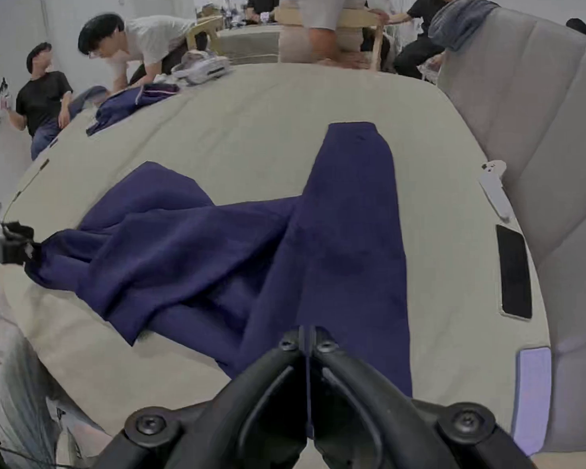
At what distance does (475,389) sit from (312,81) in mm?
821

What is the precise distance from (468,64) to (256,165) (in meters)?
0.571

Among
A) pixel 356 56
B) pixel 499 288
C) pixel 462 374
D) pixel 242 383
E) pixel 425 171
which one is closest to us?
pixel 242 383

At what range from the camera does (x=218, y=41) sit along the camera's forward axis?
1.387 meters

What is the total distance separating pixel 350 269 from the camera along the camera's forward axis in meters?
0.251

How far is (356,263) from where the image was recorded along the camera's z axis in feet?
0.837

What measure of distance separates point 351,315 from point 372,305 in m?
0.027

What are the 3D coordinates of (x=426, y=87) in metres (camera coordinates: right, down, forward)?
(0.494, -0.555, 0.632)

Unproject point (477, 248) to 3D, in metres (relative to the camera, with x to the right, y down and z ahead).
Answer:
(0.276, 0.022, 0.266)

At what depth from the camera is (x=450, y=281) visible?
0.801 feet

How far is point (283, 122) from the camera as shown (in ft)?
1.498

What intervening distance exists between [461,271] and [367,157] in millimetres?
246

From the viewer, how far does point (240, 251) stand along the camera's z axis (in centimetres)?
25.7

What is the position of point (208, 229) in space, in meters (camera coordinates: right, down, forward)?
(-0.100, -0.005, 0.258)

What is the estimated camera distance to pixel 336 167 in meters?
0.360

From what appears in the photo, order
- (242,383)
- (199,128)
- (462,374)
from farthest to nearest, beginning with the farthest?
(199,128), (462,374), (242,383)

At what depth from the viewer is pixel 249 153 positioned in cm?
39.6

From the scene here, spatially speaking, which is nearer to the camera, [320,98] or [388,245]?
[388,245]

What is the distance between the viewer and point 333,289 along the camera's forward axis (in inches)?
9.42

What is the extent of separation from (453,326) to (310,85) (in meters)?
0.700

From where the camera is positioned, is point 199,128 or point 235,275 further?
point 199,128

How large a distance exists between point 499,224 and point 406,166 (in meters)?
0.206

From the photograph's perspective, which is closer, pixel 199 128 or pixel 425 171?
pixel 425 171
